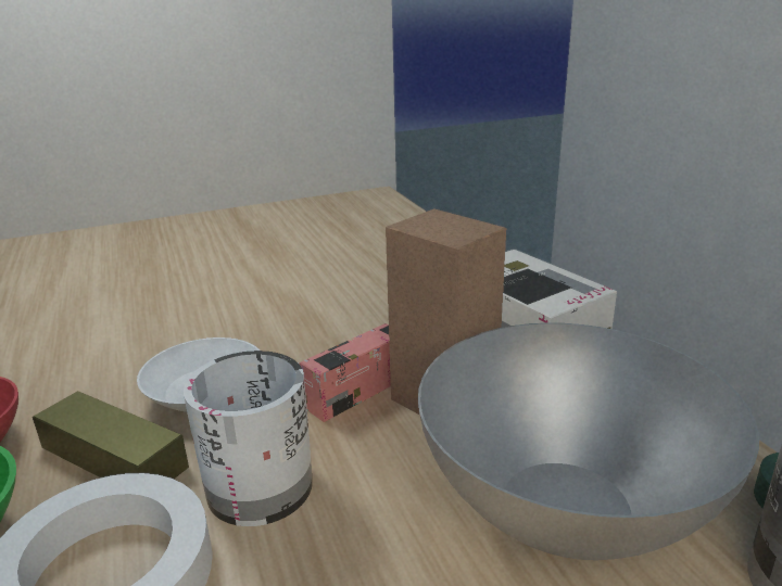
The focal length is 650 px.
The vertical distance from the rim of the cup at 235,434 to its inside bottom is 3.0 inches.
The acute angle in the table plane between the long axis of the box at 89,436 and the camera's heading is 59 degrees.
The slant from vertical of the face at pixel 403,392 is 0 degrees.
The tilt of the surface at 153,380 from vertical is 42 degrees.
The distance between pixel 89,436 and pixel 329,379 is 6.3 inches.
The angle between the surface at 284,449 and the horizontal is 89 degrees.
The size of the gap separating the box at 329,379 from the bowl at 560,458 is 3.5 inches.
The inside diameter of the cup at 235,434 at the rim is 2.4 inches.
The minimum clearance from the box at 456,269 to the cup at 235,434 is 3.5 inches.
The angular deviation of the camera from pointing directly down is 65 degrees.
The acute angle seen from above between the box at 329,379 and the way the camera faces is 48 degrees.
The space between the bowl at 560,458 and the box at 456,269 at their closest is 0.2 inches.
